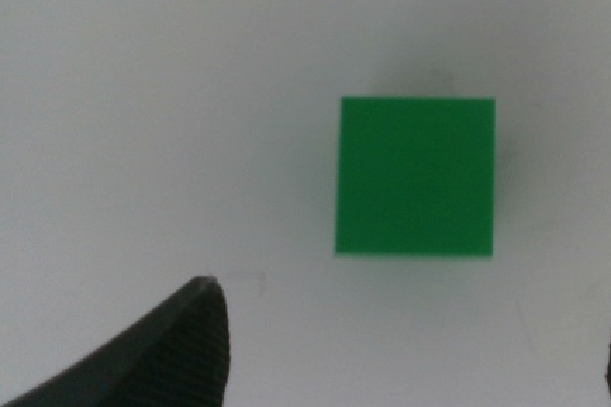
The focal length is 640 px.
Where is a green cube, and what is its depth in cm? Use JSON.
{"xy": [417, 141], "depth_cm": 20.4}
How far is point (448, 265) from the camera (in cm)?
24.8
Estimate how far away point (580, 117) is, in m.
0.252
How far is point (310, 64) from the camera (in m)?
0.257
